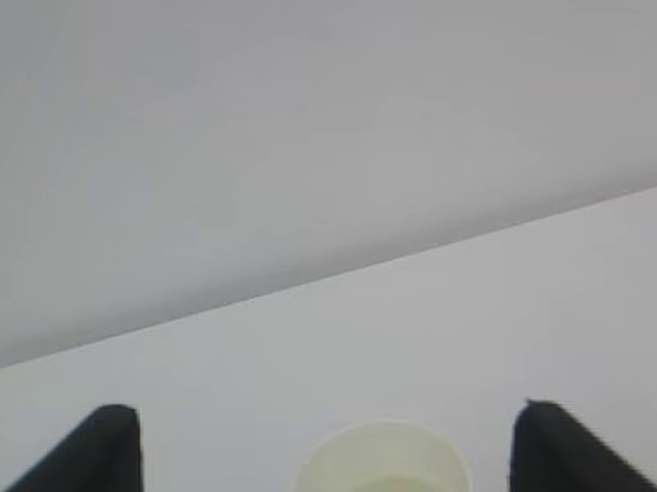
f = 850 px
What distance is the point at (628, 251) from the camera at, in centimetres?
=> 50.9 cm
Work out how far the point at (90, 287) is from the camera's viewpoint. Answer in centimetres.
=> 54.9 cm
So how far is the point at (628, 251) from the point at (509, 206), in centimetres?
=> 8.8 cm
Find the distance between the point at (571, 47) and the camera. Answer in centimetres.
=> 50.4 cm
How far back from the lens is the point at (398, 302), in centimetres?
=> 51.9 cm
Tell me how far into the scene the point at (644, 47) sits, measured from the camera. Answer in centimetres.
=> 51.3 cm
Are the camera and the point at (509, 206) separated by more than 40 cm? True or false?
=> true
